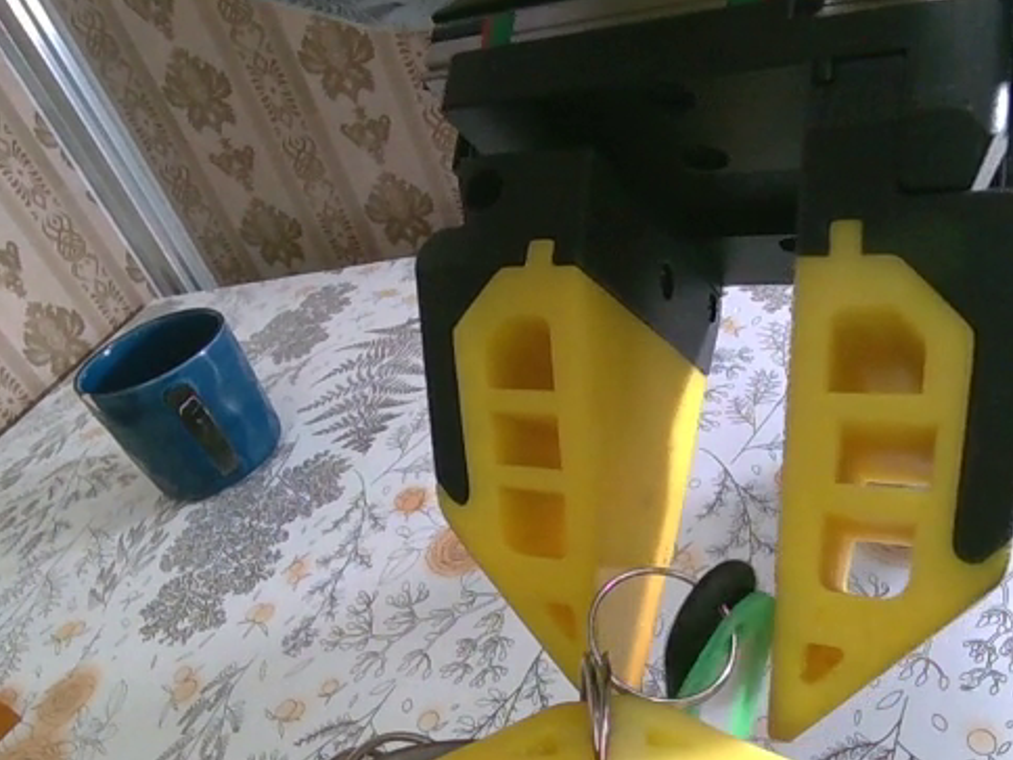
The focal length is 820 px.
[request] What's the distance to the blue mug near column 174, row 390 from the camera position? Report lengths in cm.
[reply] 43.9
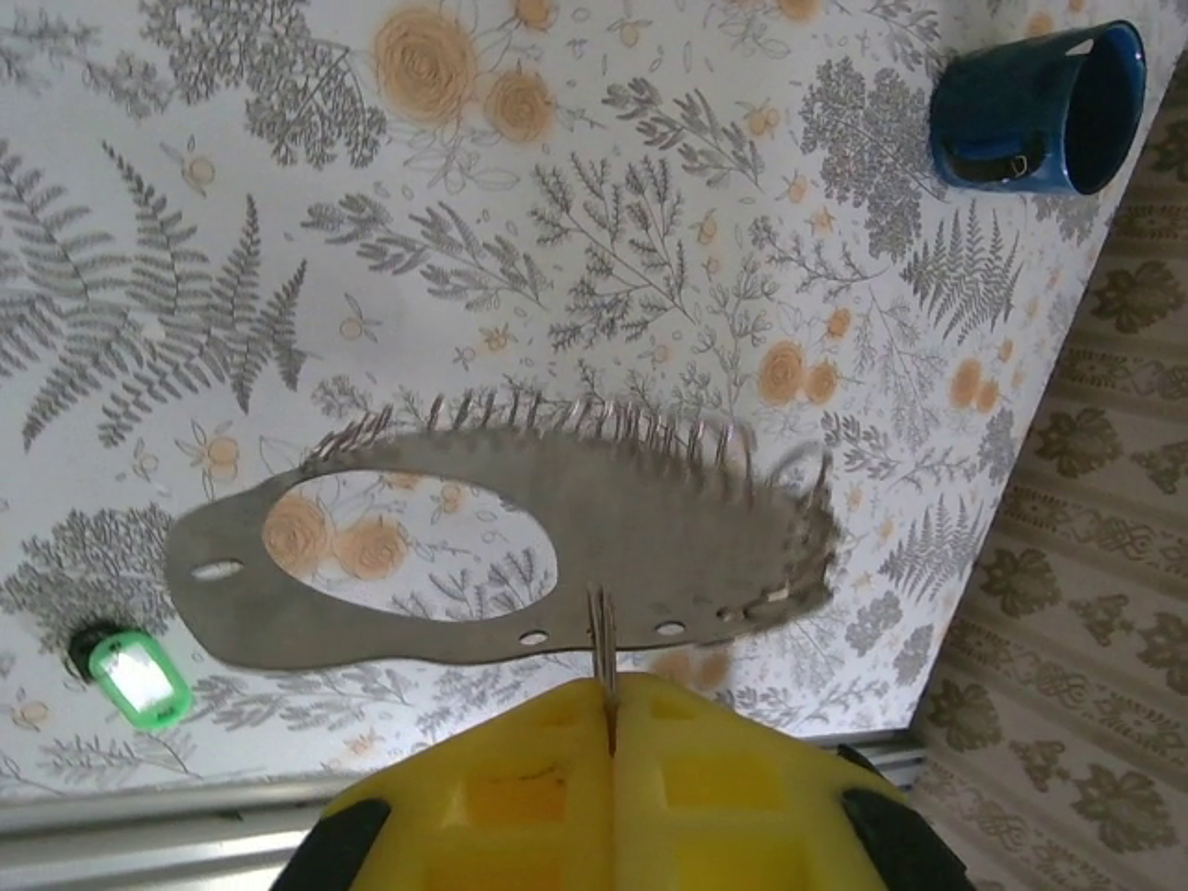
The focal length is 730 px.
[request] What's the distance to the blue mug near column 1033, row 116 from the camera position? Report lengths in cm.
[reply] 39.3
